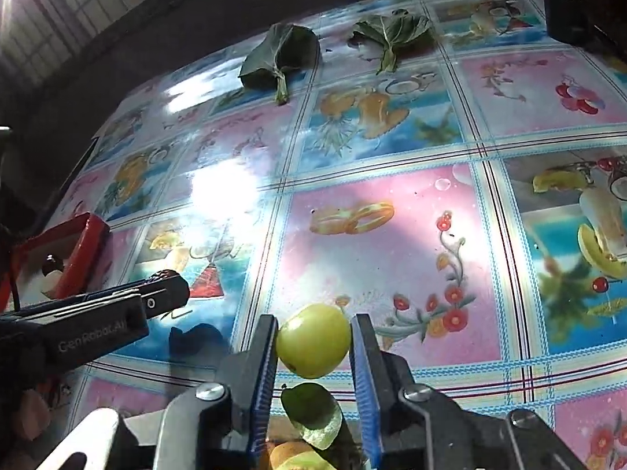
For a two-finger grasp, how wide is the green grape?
25 mm
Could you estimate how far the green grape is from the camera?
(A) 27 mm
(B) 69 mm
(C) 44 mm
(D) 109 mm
D
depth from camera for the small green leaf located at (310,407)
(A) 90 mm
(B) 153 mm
B
